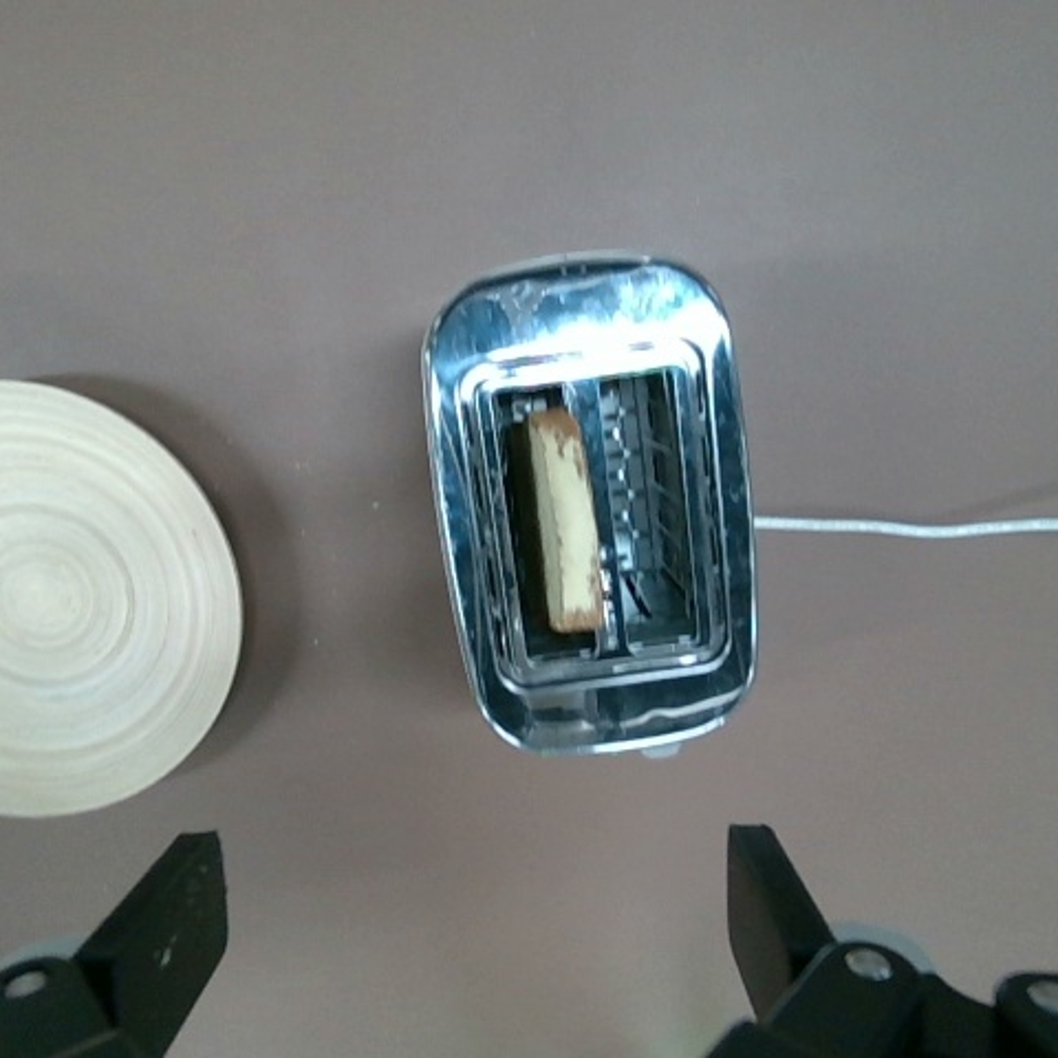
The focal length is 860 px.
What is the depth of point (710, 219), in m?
0.57
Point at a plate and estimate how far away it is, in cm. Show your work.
Position in the image: (31, 583)
Endpoints: (33, 384), (33, 814)
Apparent span = 814 - 384 = 430 px
True span: about 30.3 cm
Depth = focal length * true span / apparent span = 860 * 30.3 / 430 = 60.6 cm
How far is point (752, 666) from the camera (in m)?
0.44
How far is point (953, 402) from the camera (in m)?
0.60
